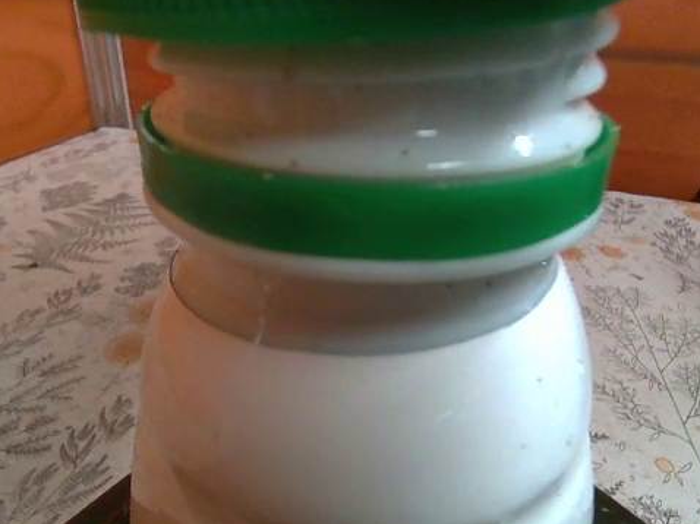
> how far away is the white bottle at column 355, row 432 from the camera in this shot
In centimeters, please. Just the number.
5.2
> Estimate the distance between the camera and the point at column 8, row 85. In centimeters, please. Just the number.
64.4
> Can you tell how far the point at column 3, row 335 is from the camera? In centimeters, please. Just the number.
33.3
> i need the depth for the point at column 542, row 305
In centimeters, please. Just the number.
6.3
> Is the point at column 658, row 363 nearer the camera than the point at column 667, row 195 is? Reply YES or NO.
YES.
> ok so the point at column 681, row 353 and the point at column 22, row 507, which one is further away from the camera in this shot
point at column 681, row 353
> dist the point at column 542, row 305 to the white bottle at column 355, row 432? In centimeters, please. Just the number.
2.6
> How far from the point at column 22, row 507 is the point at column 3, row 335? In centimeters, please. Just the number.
13.9
